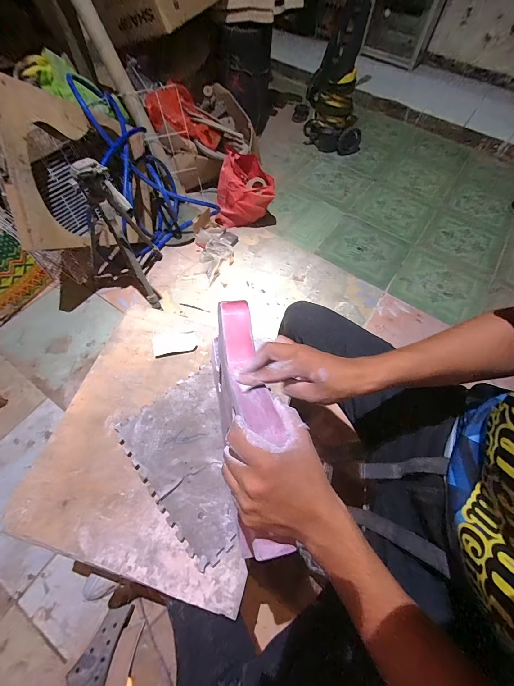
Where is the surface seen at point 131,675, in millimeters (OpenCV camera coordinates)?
(-297, 786, 680)

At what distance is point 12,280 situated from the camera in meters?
1.057

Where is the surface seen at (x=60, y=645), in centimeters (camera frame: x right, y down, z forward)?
(-48.8, 75.0, 71.1)

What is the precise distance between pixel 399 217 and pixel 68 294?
165.9 cm

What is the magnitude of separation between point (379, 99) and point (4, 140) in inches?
89.13

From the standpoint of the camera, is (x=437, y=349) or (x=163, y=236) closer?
(x=437, y=349)

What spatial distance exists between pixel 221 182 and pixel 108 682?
5.294 ft

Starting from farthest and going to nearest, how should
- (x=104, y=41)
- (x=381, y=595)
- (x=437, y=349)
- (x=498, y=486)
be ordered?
(x=104, y=41)
(x=437, y=349)
(x=498, y=486)
(x=381, y=595)

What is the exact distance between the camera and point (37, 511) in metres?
0.514

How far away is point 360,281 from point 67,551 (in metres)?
1.329

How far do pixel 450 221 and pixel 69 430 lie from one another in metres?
1.895

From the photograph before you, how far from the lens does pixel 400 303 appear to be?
4.221 ft

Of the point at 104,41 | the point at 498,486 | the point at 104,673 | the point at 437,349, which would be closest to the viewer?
the point at 498,486

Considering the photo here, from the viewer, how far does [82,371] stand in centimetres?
104.3

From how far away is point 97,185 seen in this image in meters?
0.829

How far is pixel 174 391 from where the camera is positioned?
2.032ft

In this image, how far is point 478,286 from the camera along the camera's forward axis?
133.0 centimetres

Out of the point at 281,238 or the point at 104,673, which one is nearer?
the point at 104,673

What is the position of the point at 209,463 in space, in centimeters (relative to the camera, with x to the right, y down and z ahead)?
(-9.2, 23.3, 55.6)

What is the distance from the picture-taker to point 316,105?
5.516 ft

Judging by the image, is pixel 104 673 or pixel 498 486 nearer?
pixel 498 486

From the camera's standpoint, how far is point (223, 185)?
1.261m

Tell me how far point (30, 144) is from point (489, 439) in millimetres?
1414
